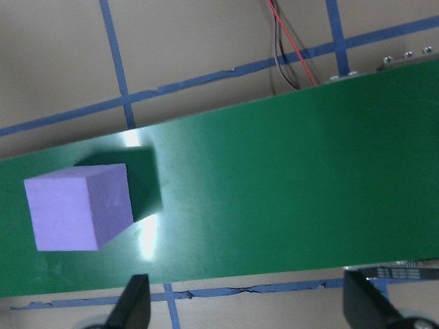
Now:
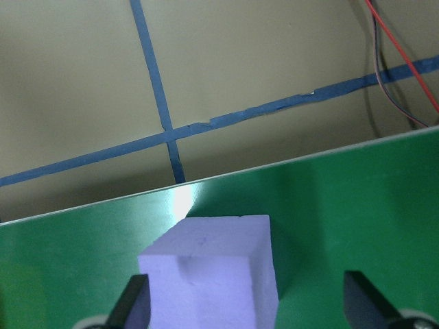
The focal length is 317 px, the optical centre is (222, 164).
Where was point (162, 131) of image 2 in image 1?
[120, 96]
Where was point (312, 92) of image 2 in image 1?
[232, 69]
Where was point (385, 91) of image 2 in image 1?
[281, 70]
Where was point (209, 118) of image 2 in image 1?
[157, 86]
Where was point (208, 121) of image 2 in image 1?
[156, 89]
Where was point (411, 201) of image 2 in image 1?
[279, 139]
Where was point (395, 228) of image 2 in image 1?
[270, 158]
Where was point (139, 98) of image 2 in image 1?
[102, 69]
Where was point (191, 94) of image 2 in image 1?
[143, 67]
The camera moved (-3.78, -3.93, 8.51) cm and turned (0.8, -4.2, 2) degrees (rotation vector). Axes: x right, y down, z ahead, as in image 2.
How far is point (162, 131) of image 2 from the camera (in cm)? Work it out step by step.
In image 1: (120, 96)
Lens distortion: small
With the camera's turn undone = (120, 96) rotated by (-0.8, 4.2, -2) degrees = (143, 105)
Parallax in y = 105 - 131 = -26 px
Pixels from centre = 105 - 164 = -59 px
Depth = (focal length · move down - pixels from centre · move ahead) / parallax = (317 · (-3.93) - (-59) · 8.51) / (-26) = (-1245.81 - (-502.09)) / (-26) = -743.72 / (-26) = 28.6 cm
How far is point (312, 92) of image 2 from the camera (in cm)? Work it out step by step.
In image 1: (232, 69)
Lens distortion: small
With the camera's turn undone = (232, 69) rotated by (-0.8, 4.2, -2) degrees = (252, 73)
Parallax in x = 252 - 312 = -60 px
Pixels from centre = 252 - 222 = 30 px
Depth = (focal length · move right - pixels from centre · move ahead) / parallax = (317 · (-3.78) - 30 · 8.51) / (-60) = (-1198.26 - 255.3) / (-60) = -1453.56 / (-60) = 24.2 cm
